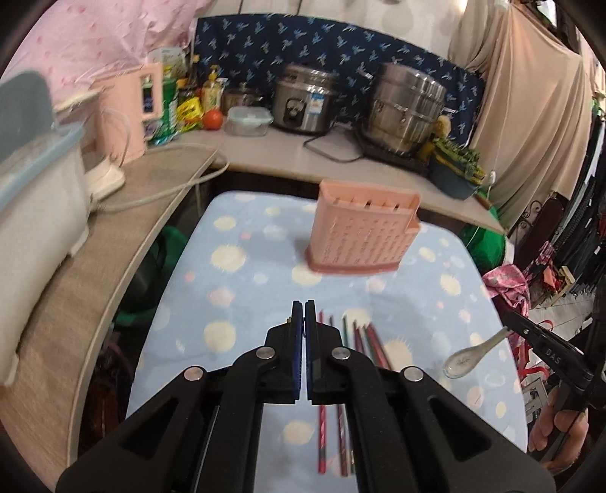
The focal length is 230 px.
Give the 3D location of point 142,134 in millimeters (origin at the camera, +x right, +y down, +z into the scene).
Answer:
(-414, -288, 444)

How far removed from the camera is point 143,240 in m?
0.291

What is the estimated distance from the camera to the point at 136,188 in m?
0.373

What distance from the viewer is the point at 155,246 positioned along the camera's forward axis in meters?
0.537

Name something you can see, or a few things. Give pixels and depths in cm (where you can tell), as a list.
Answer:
- dotted tablecloth (235,322): 30.6 cm
- white spoon (475,353)
- pink holder (362,237): 35.0 cm
- chopsticks (364,341): 31.5 cm

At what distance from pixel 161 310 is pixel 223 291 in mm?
105

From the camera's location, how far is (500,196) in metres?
1.007

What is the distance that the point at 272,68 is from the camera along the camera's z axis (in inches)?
32.85

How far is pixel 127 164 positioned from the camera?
0.432 metres

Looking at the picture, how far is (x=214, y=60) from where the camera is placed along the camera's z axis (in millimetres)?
786

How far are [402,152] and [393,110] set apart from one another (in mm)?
163

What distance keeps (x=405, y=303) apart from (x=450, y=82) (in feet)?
3.659

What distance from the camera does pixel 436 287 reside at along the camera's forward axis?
1.368 feet

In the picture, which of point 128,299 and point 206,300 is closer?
point 206,300

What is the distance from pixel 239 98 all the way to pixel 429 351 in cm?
102.6

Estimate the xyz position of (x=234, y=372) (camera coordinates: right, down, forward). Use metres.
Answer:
(-0.023, 0.042, 0.067)

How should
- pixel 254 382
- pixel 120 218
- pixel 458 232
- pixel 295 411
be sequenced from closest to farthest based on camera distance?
pixel 254 382 → pixel 295 411 → pixel 120 218 → pixel 458 232

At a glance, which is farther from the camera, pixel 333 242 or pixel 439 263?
pixel 439 263
